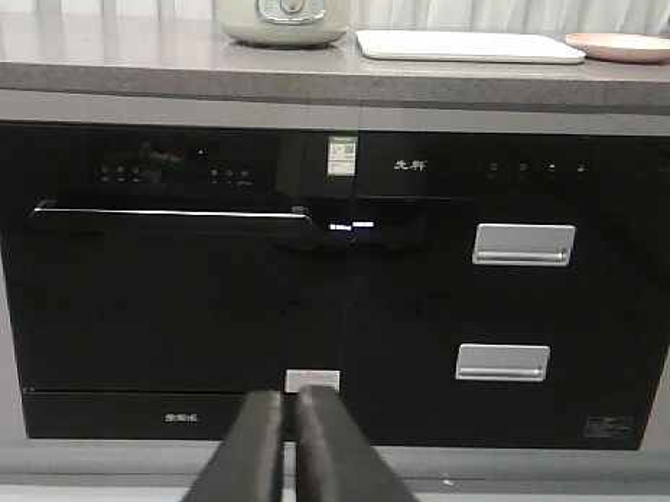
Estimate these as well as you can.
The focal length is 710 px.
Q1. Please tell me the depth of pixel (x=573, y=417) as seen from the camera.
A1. ~1.41 meters.

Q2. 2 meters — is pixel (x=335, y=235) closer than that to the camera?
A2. Yes.

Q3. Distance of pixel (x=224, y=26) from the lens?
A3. ~1.29 meters.

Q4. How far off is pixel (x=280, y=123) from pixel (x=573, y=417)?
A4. ~0.80 meters.

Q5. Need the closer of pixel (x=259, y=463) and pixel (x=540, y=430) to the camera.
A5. Pixel (x=259, y=463).

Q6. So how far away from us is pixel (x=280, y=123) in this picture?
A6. ~1.12 meters.

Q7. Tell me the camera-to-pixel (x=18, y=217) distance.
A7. ~1.14 meters.

